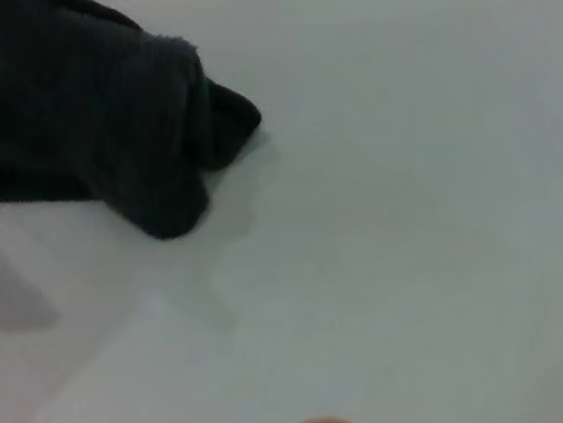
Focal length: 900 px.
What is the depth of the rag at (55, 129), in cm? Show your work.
True span ~ 7.2 cm
Endpoints: (2, 201), (134, 24)
Span in the image = sqrt((134 - 2)**2 + (201 - 24)**2) = 221 px
Distance = focal length * true span / span in the image = 900 * 7.2 / 221 = 29.3 cm
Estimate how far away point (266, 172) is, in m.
0.312
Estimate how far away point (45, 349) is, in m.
0.270
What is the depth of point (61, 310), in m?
0.278
